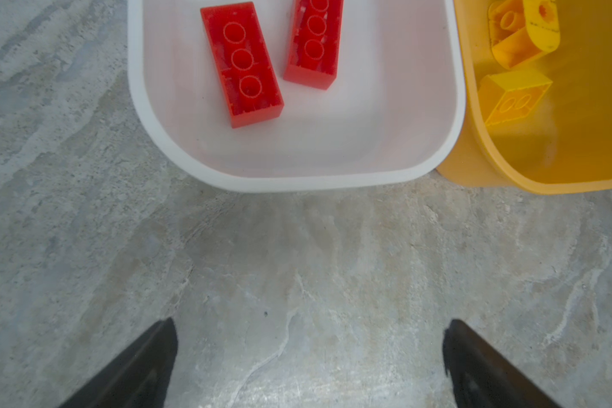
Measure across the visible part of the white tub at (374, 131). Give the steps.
Real span ≈ 16.3 cm
Edges: (128, 50), (460, 50)
Apparent span = 460 - 128 = 332 px
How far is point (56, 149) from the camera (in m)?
0.159
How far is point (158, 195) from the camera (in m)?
0.169
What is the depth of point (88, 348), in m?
0.150
